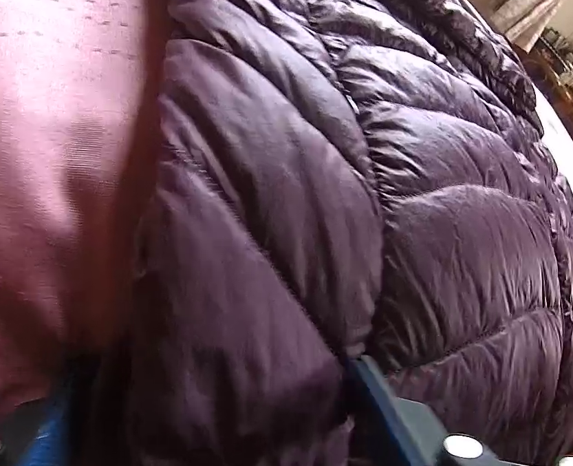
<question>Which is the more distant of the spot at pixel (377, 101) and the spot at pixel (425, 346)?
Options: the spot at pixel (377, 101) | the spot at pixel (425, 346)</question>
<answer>the spot at pixel (377, 101)</answer>
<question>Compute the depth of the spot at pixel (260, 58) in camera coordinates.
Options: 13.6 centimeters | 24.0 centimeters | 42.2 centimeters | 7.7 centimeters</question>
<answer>13.6 centimeters</answer>
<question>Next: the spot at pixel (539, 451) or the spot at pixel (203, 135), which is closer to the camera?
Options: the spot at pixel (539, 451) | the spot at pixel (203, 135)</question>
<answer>the spot at pixel (203, 135)</answer>
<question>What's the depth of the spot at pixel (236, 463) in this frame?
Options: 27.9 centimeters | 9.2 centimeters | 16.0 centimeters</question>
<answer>9.2 centimeters</answer>
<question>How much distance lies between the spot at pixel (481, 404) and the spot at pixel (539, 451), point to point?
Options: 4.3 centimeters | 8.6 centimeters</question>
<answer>8.6 centimeters</answer>
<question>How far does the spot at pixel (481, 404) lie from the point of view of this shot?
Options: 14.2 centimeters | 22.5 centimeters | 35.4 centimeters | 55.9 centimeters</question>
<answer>14.2 centimeters</answer>
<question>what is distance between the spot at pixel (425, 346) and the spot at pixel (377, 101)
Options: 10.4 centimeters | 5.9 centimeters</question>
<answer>10.4 centimeters</answer>
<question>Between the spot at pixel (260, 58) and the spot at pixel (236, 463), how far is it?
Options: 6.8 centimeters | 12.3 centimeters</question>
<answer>12.3 centimeters</answer>
